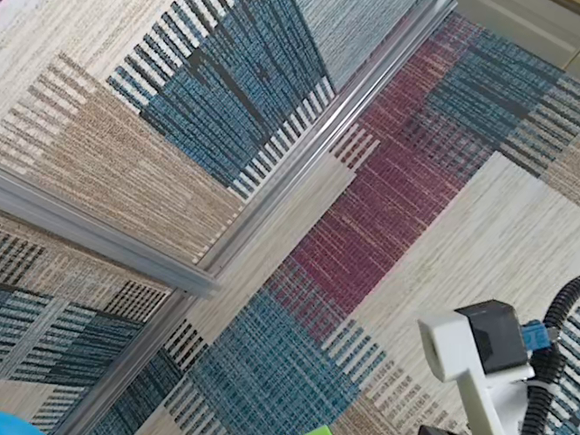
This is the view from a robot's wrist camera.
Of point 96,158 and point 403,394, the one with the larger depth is point 403,394.
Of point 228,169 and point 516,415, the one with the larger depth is point 228,169.
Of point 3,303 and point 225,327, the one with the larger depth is point 225,327.
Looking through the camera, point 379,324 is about 874 millimeters away.
